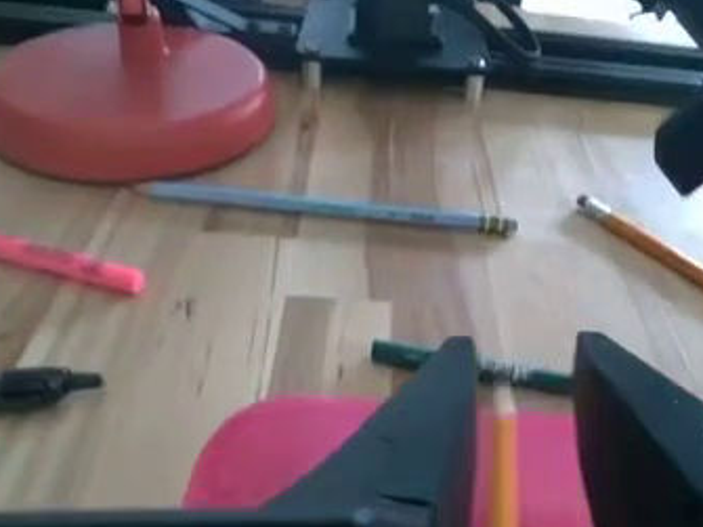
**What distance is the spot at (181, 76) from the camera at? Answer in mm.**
Its depth is about 384 millimeters.

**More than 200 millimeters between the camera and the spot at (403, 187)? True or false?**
True

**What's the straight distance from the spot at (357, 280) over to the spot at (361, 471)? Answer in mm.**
Looks like 235 millimeters.

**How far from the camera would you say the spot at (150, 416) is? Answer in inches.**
9.5 inches, roughly.

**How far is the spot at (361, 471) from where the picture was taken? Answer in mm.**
About 65 millimeters from the camera.

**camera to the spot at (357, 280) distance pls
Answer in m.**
Estimated at 0.299 meters.

